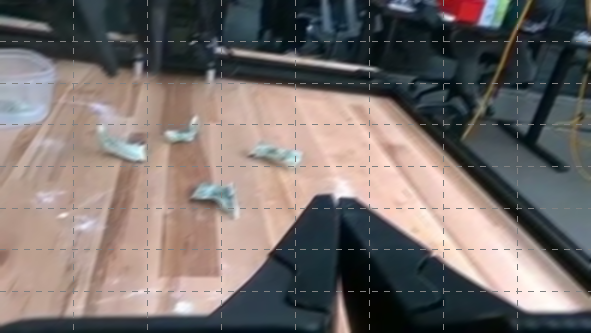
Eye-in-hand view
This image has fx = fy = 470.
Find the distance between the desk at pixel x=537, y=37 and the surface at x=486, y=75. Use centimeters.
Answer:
49.4 centimeters
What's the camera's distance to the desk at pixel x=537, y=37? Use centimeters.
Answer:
252.8 centimeters
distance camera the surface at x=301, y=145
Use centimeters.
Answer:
57.8 centimeters
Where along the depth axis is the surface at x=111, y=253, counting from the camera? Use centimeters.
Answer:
35.1 centimeters
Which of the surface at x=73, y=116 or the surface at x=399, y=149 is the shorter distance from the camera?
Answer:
the surface at x=73, y=116
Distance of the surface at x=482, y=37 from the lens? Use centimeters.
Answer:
261.8 centimeters
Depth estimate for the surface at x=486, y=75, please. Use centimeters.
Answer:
299.8 centimeters
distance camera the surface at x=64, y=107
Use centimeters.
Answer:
54.0 centimeters
